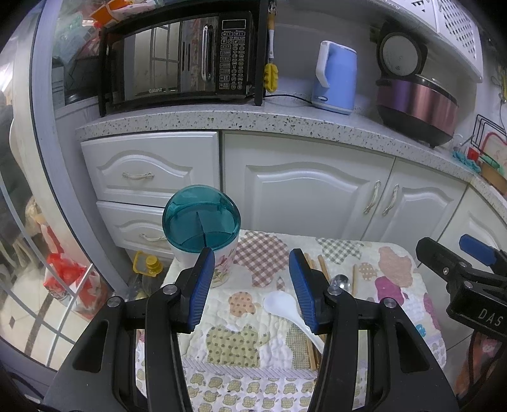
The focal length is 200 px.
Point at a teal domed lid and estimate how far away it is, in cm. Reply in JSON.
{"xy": [201, 222], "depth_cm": 33.2}
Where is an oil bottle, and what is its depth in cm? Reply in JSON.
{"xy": [149, 269], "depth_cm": 54.3}
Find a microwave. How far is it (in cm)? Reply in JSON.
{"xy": [177, 60], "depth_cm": 37.3}
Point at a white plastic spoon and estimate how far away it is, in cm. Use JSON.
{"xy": [287, 309], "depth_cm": 29.5}
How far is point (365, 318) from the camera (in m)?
0.062
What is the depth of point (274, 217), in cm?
53.1
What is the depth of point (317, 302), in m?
0.073
